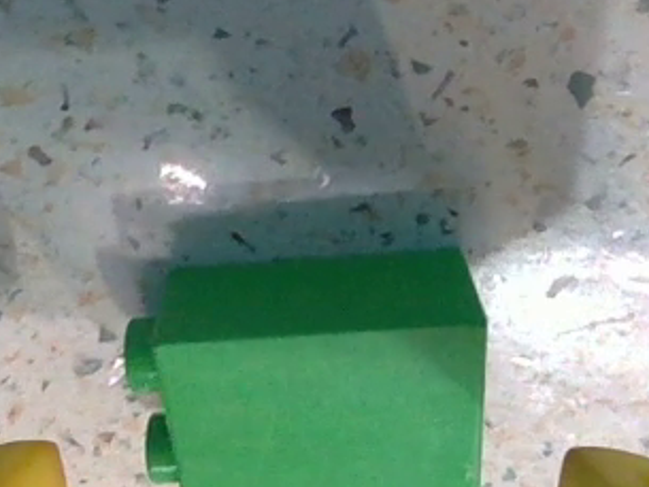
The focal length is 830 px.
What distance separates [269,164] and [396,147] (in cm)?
1.5

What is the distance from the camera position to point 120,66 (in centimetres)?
9.3

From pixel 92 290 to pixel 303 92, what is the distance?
3.9 cm

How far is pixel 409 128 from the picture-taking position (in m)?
0.098

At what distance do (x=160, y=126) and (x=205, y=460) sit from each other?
42 millimetres

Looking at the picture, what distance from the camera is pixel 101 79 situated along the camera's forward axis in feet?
0.306

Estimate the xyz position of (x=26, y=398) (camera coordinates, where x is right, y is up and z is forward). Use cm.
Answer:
(-4.2, -2.2, 11.7)

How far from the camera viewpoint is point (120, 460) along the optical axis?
124mm

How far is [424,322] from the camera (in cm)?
9.7

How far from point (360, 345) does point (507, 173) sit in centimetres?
2.8

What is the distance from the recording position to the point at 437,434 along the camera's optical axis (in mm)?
104

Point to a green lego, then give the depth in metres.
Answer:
(320, 385), 0.099 metres

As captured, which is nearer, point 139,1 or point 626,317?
point 139,1

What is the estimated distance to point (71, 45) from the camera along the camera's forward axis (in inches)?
3.58

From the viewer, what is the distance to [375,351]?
0.097 meters

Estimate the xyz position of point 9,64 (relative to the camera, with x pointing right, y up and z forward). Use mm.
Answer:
(-36, 20, 92)

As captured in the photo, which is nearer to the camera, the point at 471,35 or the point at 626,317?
the point at 471,35
